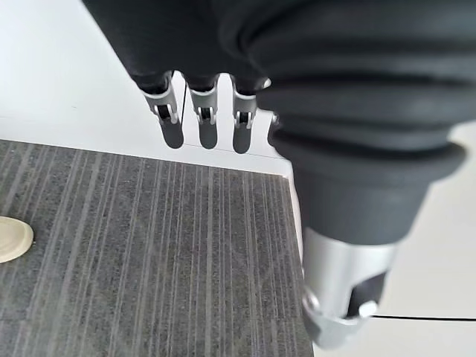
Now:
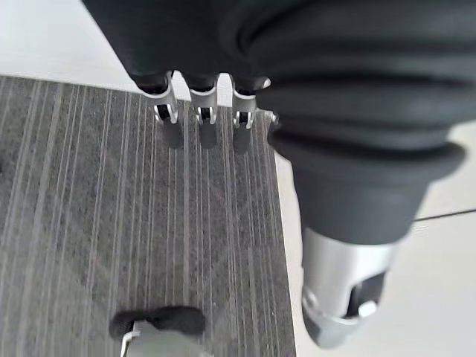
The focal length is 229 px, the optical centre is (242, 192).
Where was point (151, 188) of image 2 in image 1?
[176, 255]
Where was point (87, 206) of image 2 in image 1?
[113, 275]
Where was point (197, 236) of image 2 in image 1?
[219, 307]
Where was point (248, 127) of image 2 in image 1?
on the gripper
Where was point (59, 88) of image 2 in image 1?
[98, 158]
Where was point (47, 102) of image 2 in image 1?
[85, 171]
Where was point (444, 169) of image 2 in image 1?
on the gripper
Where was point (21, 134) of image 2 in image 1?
[58, 202]
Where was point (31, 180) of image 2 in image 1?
[63, 248]
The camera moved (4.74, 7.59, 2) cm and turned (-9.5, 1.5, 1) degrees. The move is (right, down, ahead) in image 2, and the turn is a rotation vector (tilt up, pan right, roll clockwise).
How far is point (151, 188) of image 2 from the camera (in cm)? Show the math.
In image 1: (176, 255)
Lens distortion: small
With the camera's turn undone = (176, 255) rotated by (9.5, -1.5, -1) degrees = (172, 217)
Shift in y = 217 - 188 = 29 px
Pixels from centre = 217 - 192 = 25 px
Depth = (focal length · move down - pixels from centre · move ahead) / shift = (229 · 7.59 - 25 · 2) / 29 = (1738.11 - 50) / 29 = 1688.11 / 29 = 58.2 cm
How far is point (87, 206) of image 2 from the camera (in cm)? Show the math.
In image 1: (113, 275)
Lens distortion: small
With the camera's turn undone = (113, 275) rotated by (9.5, -1.5, -1) degrees = (112, 237)
Shift in y = 237 - 206 = 31 px
Pixels from centre = 237 - 192 = 45 px
Depth = (focal length · move down - pixels from centre · move ahead) / shift = (229 · 7.59 - 45 · 2) / 31 = (1738.11 - 90) / 31 = 1648.11 / 31 = 53.2 cm
